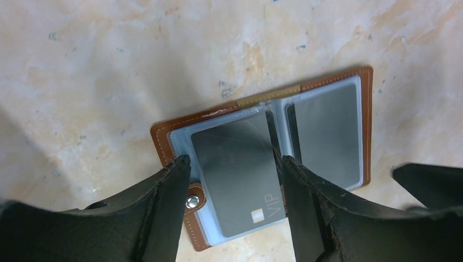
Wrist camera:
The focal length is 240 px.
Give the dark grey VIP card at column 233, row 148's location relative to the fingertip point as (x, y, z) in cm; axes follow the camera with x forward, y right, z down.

(1.2, -0.1, -0.7)

